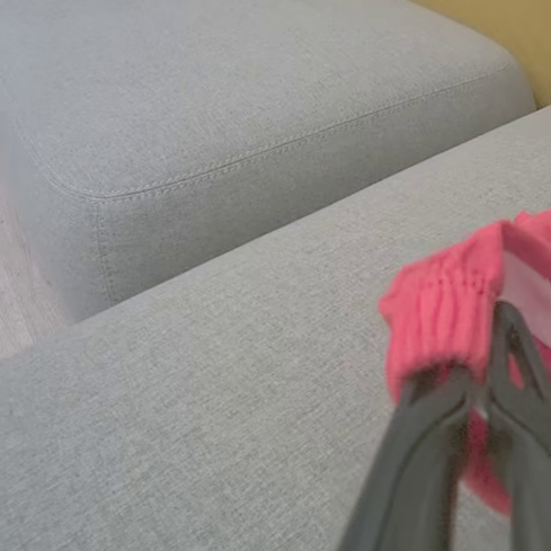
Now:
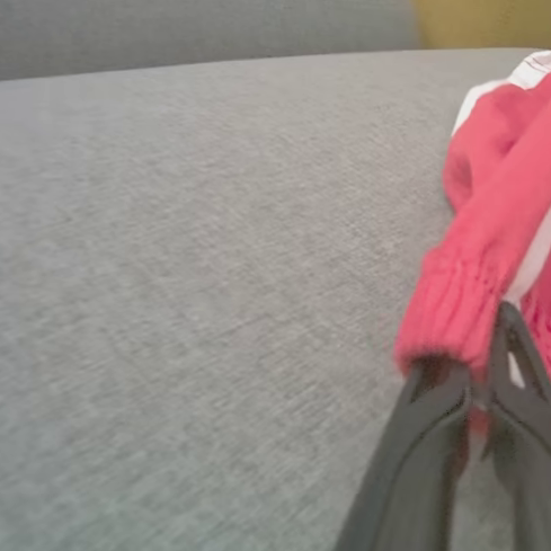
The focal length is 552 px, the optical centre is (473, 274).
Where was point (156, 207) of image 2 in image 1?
[363, 300]
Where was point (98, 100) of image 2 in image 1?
[323, 239]
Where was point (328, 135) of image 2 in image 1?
[449, 228]
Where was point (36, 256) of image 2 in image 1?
[317, 336]
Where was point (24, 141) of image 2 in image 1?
[296, 275]
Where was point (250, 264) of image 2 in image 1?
hidden
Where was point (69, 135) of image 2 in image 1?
[315, 266]
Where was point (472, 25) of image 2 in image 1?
out of view
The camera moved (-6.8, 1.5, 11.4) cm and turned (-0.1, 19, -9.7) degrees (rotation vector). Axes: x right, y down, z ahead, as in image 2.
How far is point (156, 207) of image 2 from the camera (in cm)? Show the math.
Match in image 1: (363, 300)
Lens distortion: small
With the camera's turn undone = (363, 300) rotated by (0.1, -19, 9.7) degrees = (148, 264)
Shift in y = 264 - 207 = 57 px
Pixels from centre = 264 - 274 = -10 px
Depth = (focal length * move down - pixels from centre * move ahead) / shift = (552 * 1.5 - (-10) * 11.4) / 57 = (828 - (-114)) / 57 = 942 / 57 = 16.5 cm
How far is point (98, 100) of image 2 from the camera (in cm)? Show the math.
Match in image 1: (323, 239)
Lens distortion: too large to triangulate
Depth by eye: about 19.9 cm
